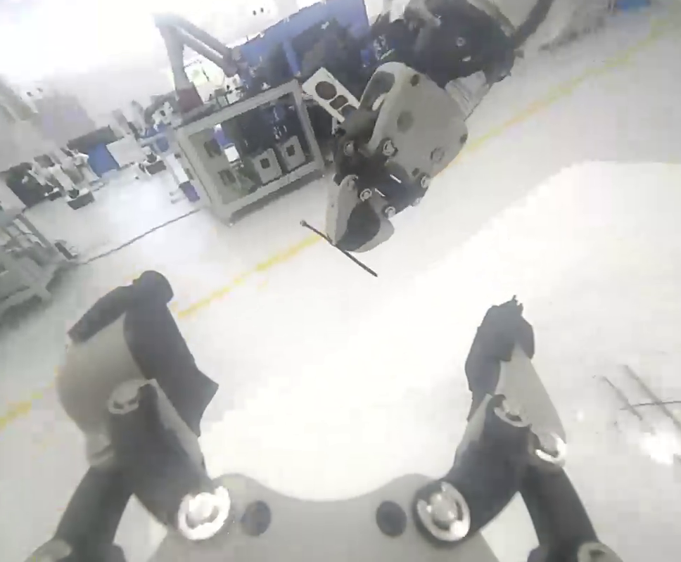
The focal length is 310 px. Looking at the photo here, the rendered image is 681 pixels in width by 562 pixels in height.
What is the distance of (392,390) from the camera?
0.401 metres

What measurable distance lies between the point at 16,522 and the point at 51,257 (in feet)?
10.819

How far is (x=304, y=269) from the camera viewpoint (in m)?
2.083

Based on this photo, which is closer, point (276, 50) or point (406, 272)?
point (406, 272)

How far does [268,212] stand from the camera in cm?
314.8

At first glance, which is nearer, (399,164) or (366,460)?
(399,164)

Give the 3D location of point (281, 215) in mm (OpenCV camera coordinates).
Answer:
(-563, -603, 2946)

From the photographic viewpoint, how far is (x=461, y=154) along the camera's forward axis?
280.7 centimetres

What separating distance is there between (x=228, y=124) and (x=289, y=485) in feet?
11.251

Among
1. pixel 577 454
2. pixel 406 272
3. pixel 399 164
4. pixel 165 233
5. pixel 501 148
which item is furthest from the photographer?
pixel 165 233

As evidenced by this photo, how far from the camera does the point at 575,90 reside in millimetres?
3273

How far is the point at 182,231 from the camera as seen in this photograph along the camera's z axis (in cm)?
354.0

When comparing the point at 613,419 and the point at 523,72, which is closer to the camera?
the point at 613,419

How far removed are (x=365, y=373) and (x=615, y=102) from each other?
11.787 ft

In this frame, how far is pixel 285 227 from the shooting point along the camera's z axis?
106.56 inches

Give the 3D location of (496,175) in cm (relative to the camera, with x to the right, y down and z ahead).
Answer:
(110.9, -74.5, 232.6)

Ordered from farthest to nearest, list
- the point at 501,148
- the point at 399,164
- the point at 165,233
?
the point at 165,233
the point at 501,148
the point at 399,164

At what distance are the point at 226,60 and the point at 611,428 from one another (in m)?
3.867

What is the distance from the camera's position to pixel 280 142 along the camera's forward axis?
3.220 meters

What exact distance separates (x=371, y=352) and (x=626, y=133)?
9.405 ft

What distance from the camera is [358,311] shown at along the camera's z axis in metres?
1.587

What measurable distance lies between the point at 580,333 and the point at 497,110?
3.817m

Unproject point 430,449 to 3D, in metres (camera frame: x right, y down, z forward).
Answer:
(0.096, 0.181, 0.330)
